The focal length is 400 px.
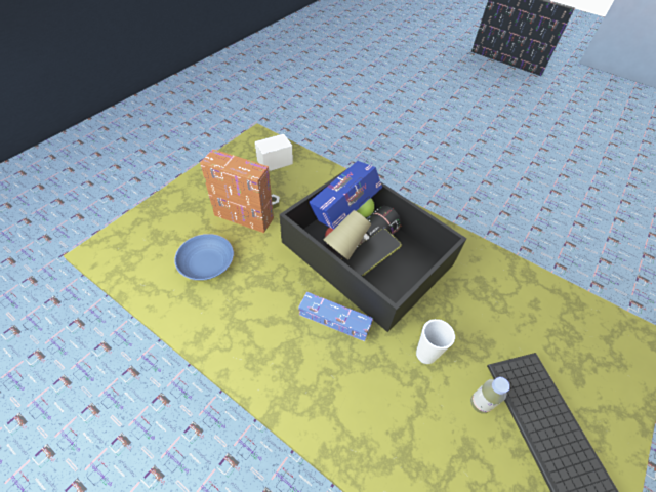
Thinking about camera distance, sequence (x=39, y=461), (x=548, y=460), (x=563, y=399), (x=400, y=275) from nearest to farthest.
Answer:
(x=548, y=460)
(x=563, y=399)
(x=400, y=275)
(x=39, y=461)

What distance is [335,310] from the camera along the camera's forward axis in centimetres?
98.3

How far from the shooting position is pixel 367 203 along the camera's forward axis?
3.621 ft

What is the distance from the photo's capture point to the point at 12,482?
1.369 metres

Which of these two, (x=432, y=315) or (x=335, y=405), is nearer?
(x=335, y=405)

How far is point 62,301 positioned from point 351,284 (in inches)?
59.31

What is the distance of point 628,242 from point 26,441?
9.613ft

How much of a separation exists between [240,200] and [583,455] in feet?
3.268

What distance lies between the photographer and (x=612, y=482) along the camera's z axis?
80.1 cm

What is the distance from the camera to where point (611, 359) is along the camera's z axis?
979 mm

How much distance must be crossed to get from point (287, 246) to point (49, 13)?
2.154m

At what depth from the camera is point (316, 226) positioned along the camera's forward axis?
1198 mm

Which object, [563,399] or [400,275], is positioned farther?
[400,275]

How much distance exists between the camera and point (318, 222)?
1.206 m

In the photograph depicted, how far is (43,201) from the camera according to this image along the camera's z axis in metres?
2.165

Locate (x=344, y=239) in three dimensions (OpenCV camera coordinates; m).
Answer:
(0.042, -0.017, 0.985)

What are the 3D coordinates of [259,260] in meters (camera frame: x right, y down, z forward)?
(-0.191, 0.042, 1.114)

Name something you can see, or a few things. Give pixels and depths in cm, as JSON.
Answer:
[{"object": "box", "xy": [274, 152], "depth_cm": 129.1}, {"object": "keyboard", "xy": [550, 427], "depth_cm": 85.7}, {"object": "bottle", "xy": [490, 395], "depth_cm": 81.9}]
